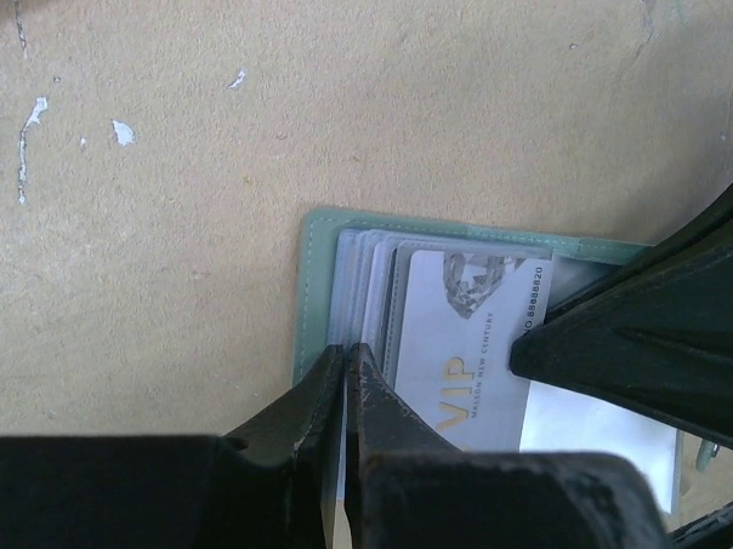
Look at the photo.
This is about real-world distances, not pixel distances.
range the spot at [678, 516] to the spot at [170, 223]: 26cm
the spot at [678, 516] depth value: 22cm
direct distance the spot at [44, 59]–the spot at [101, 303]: 7cm
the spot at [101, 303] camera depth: 14cm
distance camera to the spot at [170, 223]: 14cm
